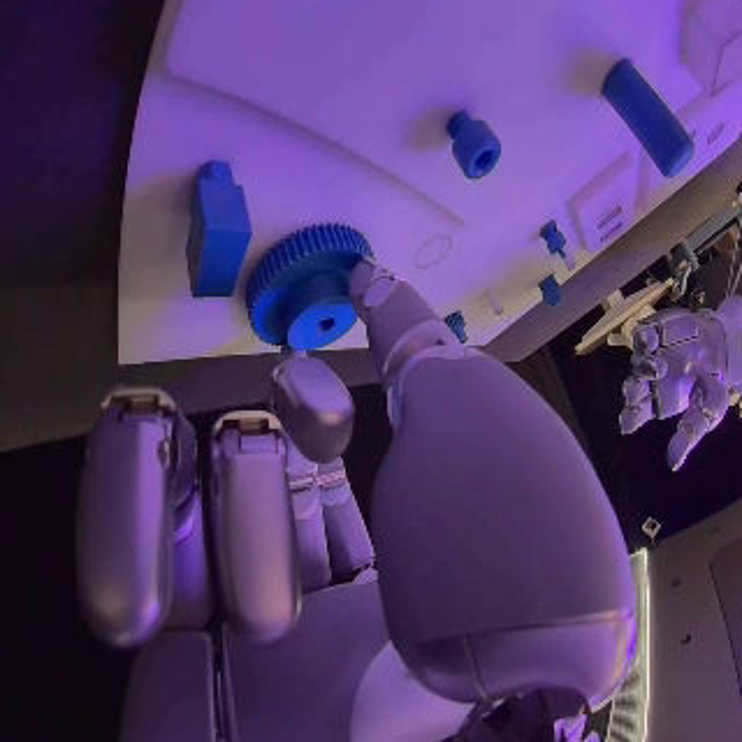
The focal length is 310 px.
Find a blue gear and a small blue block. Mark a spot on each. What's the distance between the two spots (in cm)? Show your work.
Blue gear: pixel (307, 286), depth ≈ 12.3 cm
Small blue block: pixel (221, 226), depth ≈ 6.5 cm
Difference in the image plane ≈ 0.9 cm
Depth difference = 12.3 − 6.5 = 5.8 cm
Total distance = √(difference in the image plane² + depth difference²) = √(0.9² + 5.8²) = 5.9 cm
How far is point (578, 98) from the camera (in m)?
0.083
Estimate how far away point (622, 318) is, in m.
1.248
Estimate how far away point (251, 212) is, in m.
0.092
